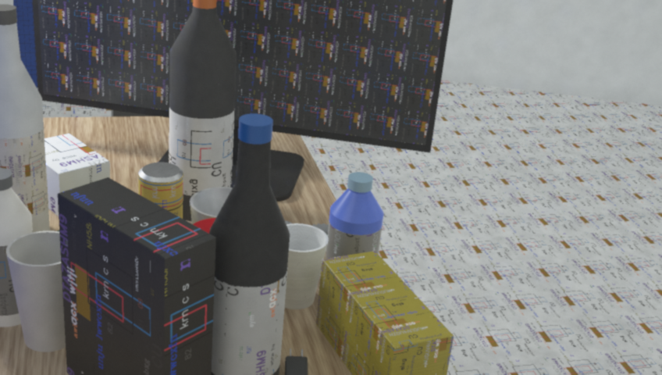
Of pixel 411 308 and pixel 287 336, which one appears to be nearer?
pixel 411 308

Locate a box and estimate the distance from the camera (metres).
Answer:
[133,285], 0.770 metres

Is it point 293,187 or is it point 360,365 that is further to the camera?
point 293,187

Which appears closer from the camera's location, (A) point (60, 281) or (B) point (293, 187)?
(A) point (60, 281)

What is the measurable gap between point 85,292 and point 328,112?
1.879ft

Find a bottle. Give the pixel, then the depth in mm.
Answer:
(202, 102), 1145 mm

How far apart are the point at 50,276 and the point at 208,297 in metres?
0.199

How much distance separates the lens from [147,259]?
0.743 metres

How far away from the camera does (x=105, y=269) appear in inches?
31.27

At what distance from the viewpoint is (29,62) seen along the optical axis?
3.860m

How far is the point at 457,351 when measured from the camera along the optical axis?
7.878 ft

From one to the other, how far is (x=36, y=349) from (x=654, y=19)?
13.107 ft

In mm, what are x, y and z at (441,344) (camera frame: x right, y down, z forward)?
(110, 156, 869)

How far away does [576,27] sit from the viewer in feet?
14.275

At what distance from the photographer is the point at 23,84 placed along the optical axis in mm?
1049

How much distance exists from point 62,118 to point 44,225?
42.2 centimetres

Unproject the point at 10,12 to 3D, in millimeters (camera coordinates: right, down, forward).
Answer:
(-374, -203, 1016)

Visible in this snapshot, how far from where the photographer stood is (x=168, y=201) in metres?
1.044

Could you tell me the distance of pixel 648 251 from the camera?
302.4 cm
